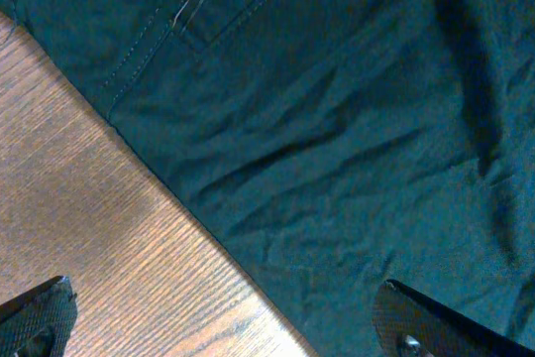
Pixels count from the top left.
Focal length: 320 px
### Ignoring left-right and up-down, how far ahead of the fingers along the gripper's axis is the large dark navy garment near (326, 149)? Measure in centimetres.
approx. 12.1 cm

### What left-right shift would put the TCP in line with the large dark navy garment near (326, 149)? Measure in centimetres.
6.4 cm right

